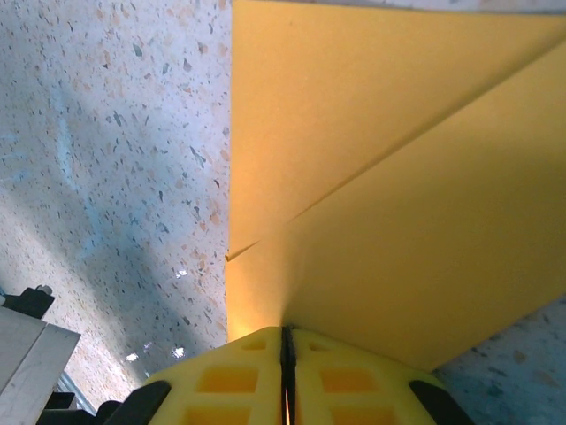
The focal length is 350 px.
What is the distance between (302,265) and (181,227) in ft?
0.155

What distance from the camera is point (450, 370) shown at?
0.066 m

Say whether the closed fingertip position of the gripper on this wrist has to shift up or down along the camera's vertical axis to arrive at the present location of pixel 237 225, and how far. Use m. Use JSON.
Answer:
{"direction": "up", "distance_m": 0.032}

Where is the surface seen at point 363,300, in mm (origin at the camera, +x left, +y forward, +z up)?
(-17, 74, -18)

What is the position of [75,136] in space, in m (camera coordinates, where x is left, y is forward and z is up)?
(0.084, 0.137, 0.032)

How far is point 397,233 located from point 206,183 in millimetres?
53

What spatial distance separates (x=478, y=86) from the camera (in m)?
0.049

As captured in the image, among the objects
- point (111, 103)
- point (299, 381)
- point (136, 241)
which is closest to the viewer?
point (299, 381)

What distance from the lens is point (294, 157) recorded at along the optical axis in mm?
73

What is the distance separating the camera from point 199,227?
0.339 feet

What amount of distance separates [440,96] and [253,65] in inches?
1.51

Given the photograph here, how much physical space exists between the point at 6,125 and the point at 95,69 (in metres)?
0.117

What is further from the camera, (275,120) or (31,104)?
(31,104)

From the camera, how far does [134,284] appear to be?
0.147 meters

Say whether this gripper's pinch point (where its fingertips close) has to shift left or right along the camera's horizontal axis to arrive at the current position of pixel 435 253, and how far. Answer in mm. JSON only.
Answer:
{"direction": "right", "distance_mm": 25}

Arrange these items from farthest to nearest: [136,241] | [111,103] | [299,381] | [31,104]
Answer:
1. [31,104]
2. [136,241]
3. [111,103]
4. [299,381]

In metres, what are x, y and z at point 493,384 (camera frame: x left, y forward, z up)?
(-0.038, 0.062, -0.030)

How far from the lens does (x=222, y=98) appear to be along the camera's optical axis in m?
0.081

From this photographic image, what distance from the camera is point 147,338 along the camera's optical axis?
158mm

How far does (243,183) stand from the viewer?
0.085 m

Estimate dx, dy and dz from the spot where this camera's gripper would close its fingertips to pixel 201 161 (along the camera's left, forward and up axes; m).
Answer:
(0.024, 0.000, 0.049)

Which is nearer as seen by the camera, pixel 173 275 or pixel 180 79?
pixel 180 79

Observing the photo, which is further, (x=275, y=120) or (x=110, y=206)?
(x=110, y=206)

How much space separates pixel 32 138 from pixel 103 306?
92 mm

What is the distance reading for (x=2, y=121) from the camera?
7.50 inches

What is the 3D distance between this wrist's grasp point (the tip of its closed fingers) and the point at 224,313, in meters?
0.027

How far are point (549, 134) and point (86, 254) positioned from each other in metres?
0.188
